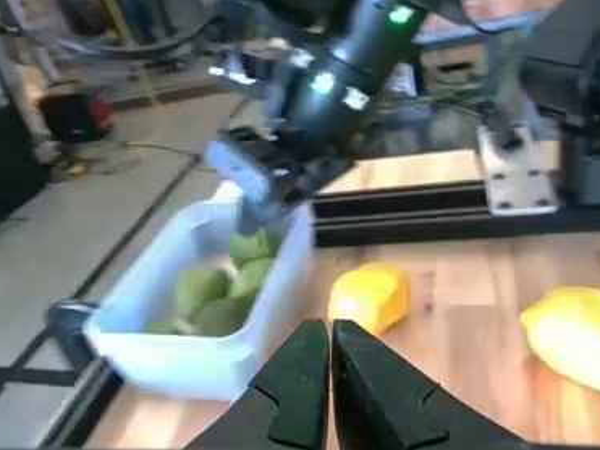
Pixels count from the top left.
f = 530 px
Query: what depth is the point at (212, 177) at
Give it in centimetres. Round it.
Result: It's roughly 300cm from the lens.
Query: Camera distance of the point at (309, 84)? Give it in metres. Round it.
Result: Around 0.34m.
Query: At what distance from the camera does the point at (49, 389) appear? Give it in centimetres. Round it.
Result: 173cm from the camera.
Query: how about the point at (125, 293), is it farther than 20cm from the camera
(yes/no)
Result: yes
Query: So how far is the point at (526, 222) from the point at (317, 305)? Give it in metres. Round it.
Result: It's about 0.19m.
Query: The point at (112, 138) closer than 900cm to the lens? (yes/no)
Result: yes
